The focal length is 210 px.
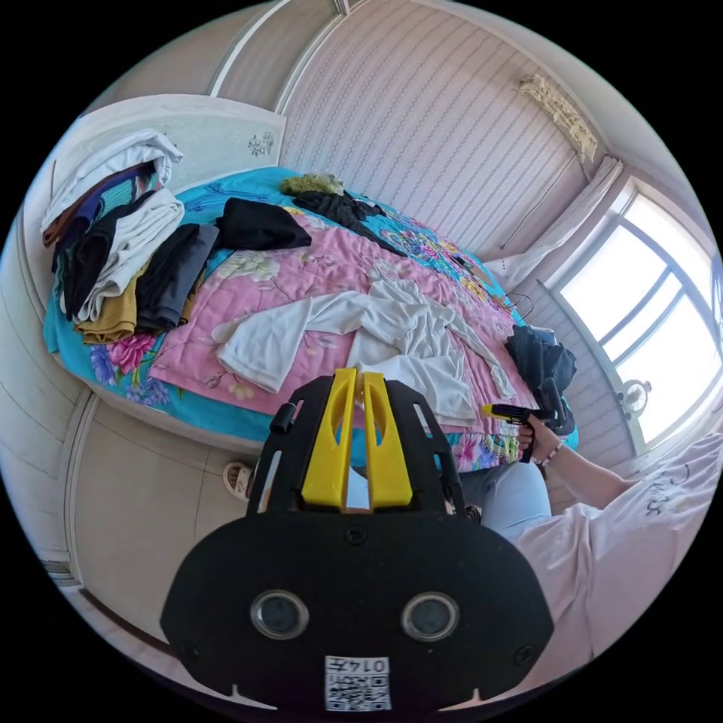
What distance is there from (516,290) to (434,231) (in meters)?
1.395

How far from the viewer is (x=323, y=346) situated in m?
0.516

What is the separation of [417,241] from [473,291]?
0.606 metres

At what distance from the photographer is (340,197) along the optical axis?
49.24 inches

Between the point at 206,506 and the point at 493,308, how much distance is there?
7.144 ft

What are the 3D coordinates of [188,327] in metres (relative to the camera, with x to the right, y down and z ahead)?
(-0.396, -0.092, 0.372)

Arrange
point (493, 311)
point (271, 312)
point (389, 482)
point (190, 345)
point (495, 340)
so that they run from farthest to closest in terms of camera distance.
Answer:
point (493, 311)
point (495, 340)
point (271, 312)
point (190, 345)
point (389, 482)

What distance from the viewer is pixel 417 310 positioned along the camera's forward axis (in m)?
0.783

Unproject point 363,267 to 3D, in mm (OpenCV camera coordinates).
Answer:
(-10, -416, 823)

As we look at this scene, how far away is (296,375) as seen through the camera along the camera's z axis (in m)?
0.445

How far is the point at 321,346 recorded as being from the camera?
1.689 ft

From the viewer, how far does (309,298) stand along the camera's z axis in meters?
0.571

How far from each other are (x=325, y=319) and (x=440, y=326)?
477 mm

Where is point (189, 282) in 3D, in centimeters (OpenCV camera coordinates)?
(-42.1, -20.4, 37.8)

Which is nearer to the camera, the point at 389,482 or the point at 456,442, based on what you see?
the point at 389,482

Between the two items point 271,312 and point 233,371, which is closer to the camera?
point 233,371

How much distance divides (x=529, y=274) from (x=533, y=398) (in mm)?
2380

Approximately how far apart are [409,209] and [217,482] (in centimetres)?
294.0

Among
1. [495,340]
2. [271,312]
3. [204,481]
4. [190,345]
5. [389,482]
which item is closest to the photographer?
[389,482]

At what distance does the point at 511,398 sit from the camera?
79.5cm

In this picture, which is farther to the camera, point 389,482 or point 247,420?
point 247,420

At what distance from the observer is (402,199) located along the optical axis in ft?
6.389

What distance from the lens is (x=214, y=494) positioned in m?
0.718
